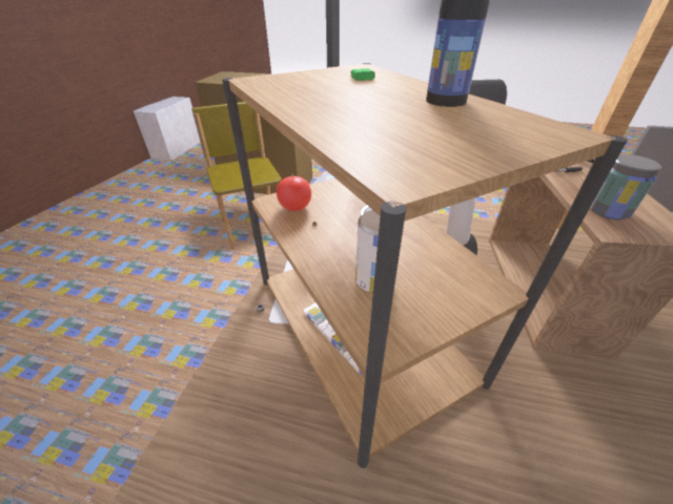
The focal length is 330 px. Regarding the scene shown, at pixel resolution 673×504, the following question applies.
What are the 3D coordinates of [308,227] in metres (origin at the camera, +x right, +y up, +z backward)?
(-0.057, 0.051, -0.679)

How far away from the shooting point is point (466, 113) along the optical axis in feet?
1.435

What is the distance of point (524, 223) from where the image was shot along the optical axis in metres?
1.017

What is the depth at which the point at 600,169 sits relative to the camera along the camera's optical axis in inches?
14.99

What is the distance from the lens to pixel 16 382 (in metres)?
1.550

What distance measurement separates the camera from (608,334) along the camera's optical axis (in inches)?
27.68

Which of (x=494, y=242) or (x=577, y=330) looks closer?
(x=577, y=330)

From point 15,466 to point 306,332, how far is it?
1.427 metres

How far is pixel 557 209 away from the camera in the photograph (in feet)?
3.202

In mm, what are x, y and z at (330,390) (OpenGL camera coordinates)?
(-12, -282, -672)

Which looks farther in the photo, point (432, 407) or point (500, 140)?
point (432, 407)

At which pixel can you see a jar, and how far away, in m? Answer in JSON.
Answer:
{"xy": [626, 187], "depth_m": 0.575}

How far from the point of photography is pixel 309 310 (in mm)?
820

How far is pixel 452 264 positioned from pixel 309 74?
453 millimetres

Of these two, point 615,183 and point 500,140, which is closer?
point 500,140

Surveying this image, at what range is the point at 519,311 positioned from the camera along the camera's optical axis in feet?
1.788

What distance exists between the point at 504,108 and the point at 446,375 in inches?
20.39

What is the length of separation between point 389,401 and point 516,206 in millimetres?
697
